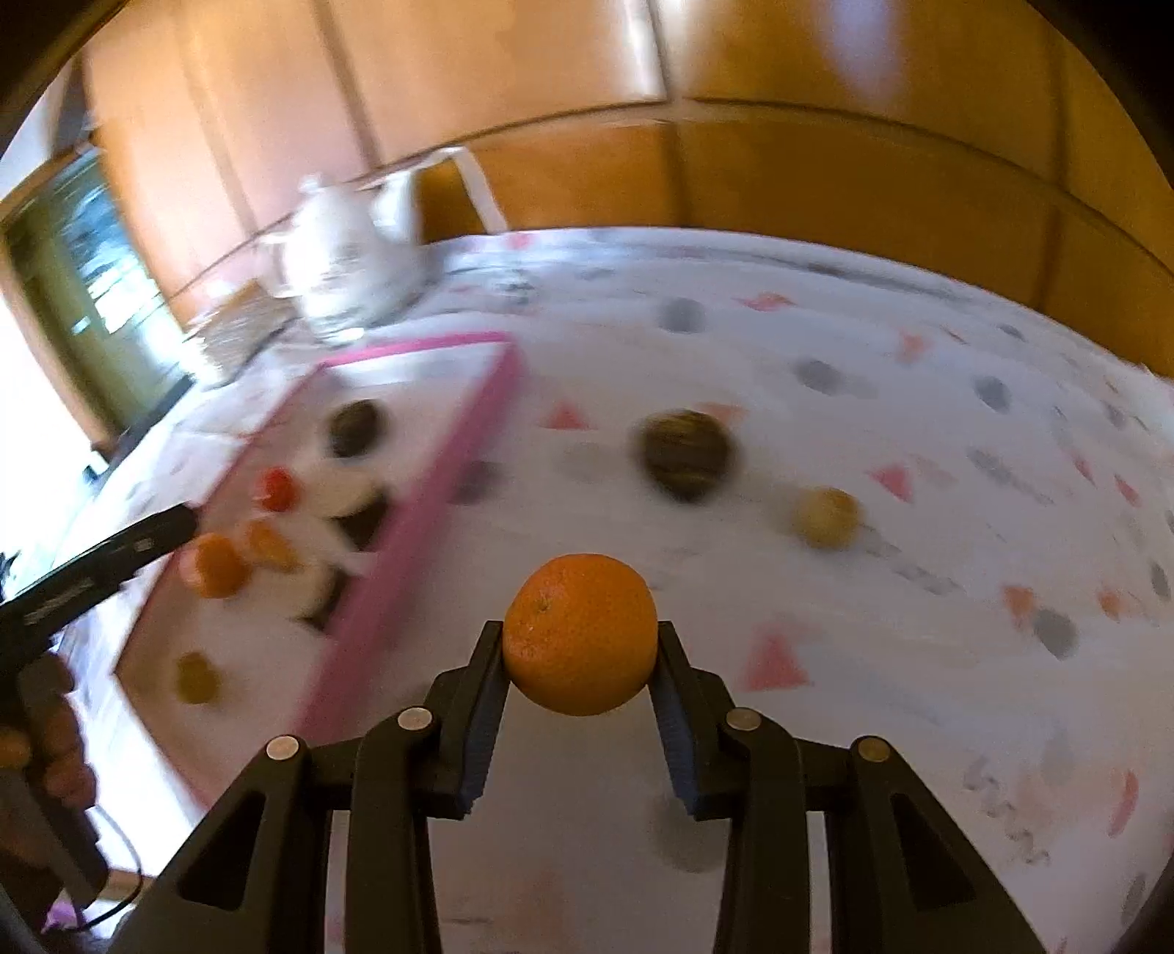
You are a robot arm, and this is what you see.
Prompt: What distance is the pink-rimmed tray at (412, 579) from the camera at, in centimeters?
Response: 19.3 centimeters.

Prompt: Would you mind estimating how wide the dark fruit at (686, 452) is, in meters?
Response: 0.046 meters.

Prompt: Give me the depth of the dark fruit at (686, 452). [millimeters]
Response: 192 millimeters.

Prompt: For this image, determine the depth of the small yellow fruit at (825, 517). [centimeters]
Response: 16.3 centimeters.

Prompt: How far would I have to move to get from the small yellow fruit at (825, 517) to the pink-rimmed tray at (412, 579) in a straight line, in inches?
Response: 7.1 inches.

